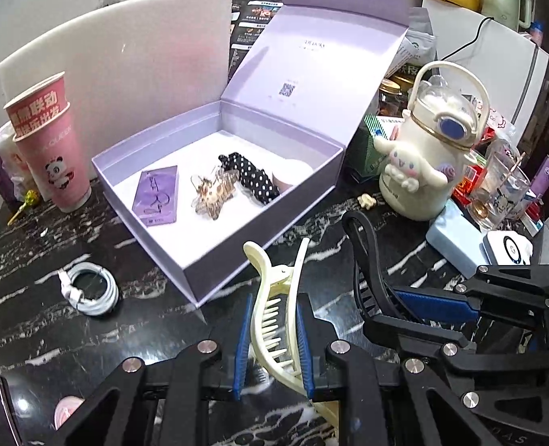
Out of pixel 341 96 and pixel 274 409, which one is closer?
pixel 274 409

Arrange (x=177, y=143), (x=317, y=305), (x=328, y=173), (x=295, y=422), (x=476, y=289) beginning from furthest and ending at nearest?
(x=177, y=143), (x=328, y=173), (x=317, y=305), (x=295, y=422), (x=476, y=289)

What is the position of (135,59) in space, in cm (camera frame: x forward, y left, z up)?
(23.4, 18.1, 21.8)

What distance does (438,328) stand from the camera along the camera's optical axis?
0.295ft

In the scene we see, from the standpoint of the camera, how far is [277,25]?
0.32m

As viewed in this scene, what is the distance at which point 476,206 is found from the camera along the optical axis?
0.30m

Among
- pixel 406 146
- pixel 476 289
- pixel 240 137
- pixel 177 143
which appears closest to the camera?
pixel 476 289

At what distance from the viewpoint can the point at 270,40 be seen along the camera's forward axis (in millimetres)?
320

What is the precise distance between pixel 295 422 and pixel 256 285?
0.12 meters

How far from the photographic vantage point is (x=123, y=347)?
159 mm

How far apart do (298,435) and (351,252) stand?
181 mm

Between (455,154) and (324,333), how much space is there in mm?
233

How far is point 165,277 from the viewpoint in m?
0.21

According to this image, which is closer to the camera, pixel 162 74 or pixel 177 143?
pixel 162 74

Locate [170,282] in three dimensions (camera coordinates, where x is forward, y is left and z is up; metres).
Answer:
(0.207, 0.095, -0.054)

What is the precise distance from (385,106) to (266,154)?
0.26 m

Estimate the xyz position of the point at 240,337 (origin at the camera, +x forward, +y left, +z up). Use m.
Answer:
(0.084, 0.013, -0.043)

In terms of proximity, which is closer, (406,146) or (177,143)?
(406,146)

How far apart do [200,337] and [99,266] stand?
135mm

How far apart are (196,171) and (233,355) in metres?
0.28

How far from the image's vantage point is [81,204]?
0.26 metres

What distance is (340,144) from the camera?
274mm

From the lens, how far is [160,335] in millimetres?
172
